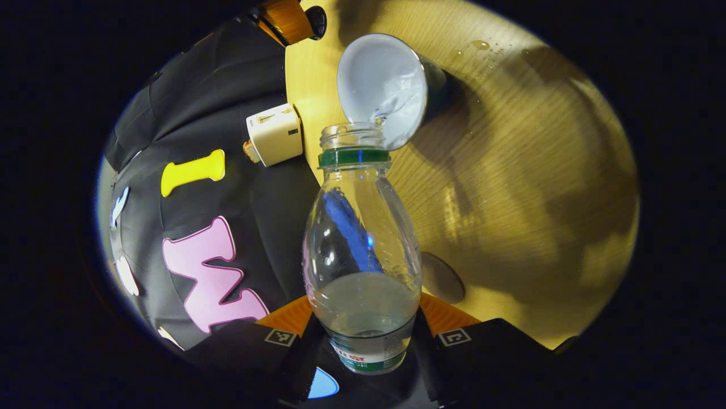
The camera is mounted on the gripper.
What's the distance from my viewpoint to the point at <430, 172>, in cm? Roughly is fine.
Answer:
It's roughly 13 centimetres from the lens.
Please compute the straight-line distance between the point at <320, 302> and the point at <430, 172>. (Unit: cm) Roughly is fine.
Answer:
Just about 13 centimetres.
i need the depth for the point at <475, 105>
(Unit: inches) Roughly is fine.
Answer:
About 3 inches.
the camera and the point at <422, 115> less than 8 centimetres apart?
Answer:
yes
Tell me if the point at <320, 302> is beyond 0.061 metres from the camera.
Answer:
yes
